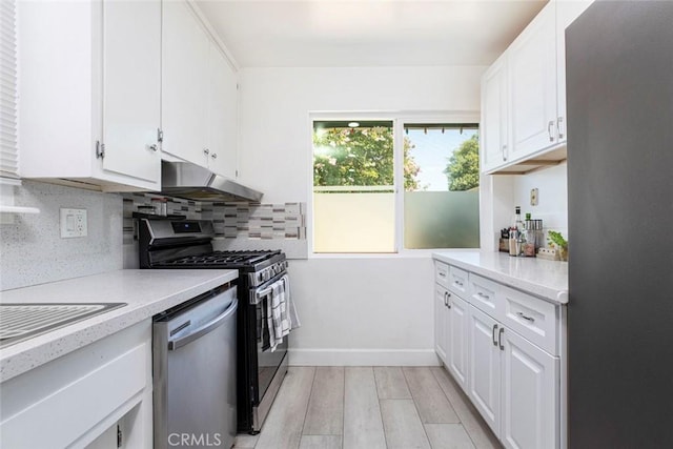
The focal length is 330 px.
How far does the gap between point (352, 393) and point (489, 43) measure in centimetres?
264

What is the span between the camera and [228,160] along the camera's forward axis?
2.48 metres

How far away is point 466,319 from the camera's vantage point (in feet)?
6.53

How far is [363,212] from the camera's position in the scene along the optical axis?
9.40ft

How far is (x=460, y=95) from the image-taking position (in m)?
2.73

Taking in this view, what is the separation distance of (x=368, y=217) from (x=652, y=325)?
216 cm

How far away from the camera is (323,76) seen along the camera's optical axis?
2.74 m

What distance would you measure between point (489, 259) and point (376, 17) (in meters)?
1.69

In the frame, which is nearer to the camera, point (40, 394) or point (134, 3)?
point (40, 394)

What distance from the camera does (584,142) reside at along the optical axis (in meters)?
1.01

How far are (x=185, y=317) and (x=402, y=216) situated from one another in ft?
6.62

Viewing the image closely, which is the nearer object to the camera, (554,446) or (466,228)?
(554,446)

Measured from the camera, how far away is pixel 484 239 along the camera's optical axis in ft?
9.03

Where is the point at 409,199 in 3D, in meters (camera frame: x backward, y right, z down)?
(-2.84, 0.63, -0.22)

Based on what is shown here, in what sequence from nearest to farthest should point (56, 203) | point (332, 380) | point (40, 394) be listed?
point (40, 394) → point (56, 203) → point (332, 380)

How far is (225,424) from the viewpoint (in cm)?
154

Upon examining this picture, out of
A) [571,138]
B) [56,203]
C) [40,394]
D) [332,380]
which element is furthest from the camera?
[332,380]

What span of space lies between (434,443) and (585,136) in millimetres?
1576

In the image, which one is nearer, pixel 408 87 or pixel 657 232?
pixel 657 232

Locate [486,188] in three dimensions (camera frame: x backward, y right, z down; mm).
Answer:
(-2729, 1232, -294)

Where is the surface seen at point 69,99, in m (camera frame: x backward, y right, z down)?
(-1.17, -0.94, -0.44)

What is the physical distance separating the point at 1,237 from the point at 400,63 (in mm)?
2630

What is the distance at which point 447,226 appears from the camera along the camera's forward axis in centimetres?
283
